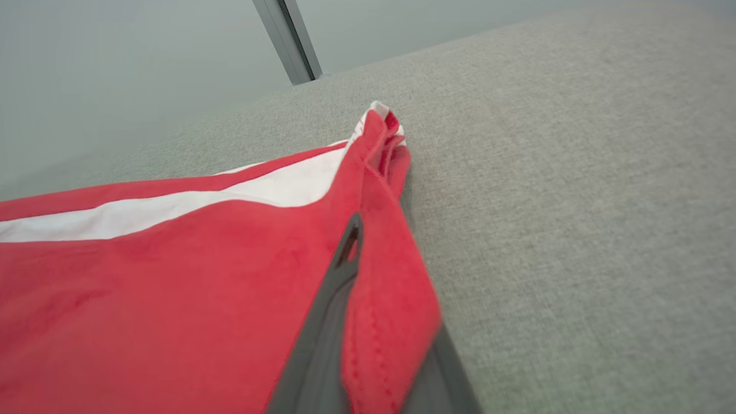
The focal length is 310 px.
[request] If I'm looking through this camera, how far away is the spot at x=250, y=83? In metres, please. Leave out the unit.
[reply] 0.589
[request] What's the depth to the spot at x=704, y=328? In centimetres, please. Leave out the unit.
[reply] 9.1
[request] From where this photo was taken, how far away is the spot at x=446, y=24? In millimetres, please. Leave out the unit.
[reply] 534
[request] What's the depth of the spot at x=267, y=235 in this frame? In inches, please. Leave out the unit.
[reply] 5.6
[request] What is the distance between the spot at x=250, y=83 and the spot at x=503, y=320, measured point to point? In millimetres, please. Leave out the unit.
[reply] 618
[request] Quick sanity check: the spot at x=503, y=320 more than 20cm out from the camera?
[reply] No.
